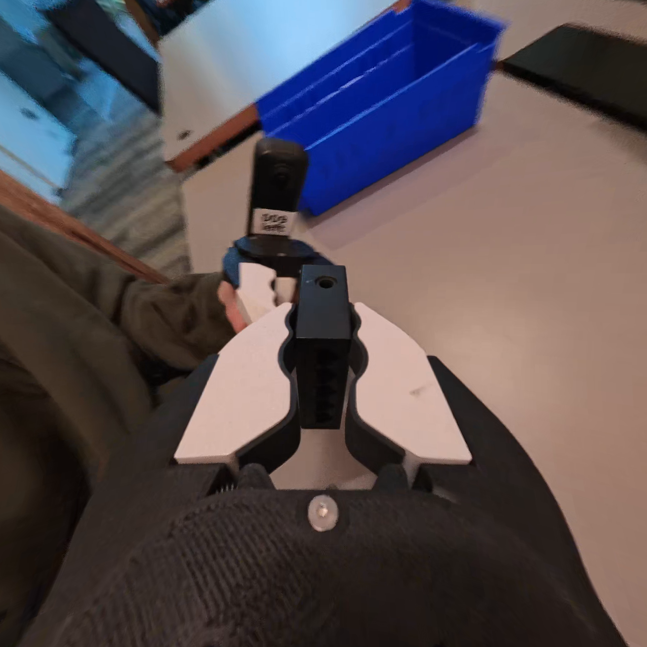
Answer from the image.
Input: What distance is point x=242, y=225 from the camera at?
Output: 490 millimetres
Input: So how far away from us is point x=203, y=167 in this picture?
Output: 660 millimetres
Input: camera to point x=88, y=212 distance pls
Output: 2724 millimetres
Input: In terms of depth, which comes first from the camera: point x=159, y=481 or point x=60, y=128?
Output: point x=159, y=481
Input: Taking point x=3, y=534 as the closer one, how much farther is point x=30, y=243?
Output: 91 millimetres
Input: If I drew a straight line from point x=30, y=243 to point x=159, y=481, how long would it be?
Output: 390 millimetres
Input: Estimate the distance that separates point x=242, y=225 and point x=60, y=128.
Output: 5693 millimetres
